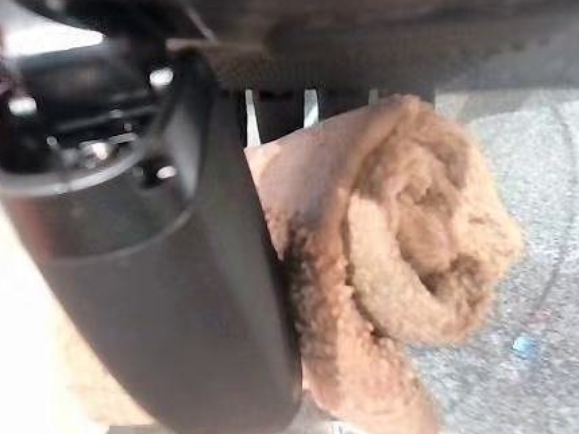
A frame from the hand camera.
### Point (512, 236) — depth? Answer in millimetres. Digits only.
93

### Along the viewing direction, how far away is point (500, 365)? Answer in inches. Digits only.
18.6

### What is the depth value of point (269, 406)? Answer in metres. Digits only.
0.088

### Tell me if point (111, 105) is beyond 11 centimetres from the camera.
no

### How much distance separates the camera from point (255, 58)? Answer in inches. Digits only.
2.7

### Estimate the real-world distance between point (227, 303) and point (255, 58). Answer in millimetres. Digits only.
44

